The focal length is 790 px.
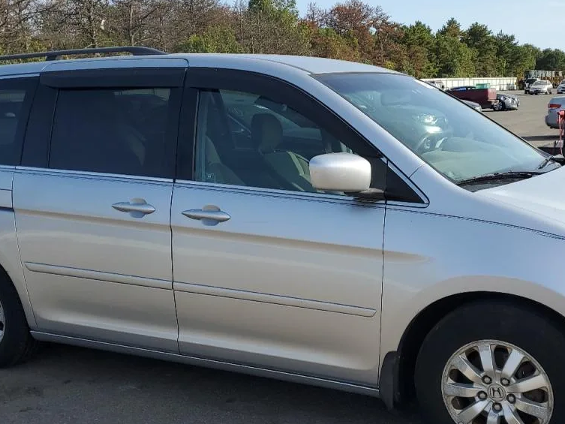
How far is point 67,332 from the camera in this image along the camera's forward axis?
468 cm

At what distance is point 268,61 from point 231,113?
34cm

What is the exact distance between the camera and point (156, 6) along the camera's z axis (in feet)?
155

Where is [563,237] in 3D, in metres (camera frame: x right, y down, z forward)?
(1.16, 0.10, 3.19)

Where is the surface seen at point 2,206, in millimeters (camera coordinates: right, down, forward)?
(-1639, -25, 4757)

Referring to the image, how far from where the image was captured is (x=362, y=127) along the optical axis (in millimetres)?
3746

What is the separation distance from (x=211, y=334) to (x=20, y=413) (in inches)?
47.5

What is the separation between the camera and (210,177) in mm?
4111

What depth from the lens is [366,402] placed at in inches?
169

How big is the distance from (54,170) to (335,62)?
1720mm

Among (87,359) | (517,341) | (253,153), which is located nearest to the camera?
(517,341)

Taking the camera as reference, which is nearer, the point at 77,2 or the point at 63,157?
the point at 63,157

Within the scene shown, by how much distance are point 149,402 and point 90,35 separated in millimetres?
42467

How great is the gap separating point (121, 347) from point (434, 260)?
2.00m

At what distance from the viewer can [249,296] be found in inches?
154

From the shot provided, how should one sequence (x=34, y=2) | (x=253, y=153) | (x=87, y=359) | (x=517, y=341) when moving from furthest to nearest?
(x=34, y=2), (x=87, y=359), (x=253, y=153), (x=517, y=341)

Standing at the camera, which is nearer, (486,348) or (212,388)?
(486,348)

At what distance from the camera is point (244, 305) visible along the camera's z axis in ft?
12.9

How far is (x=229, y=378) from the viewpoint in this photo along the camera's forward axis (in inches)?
187

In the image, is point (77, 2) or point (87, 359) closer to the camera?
point (87, 359)

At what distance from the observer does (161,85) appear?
4386 millimetres

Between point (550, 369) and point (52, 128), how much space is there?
310cm

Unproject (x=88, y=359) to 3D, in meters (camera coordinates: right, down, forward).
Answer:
(-1.28, 0.98, 5.24)
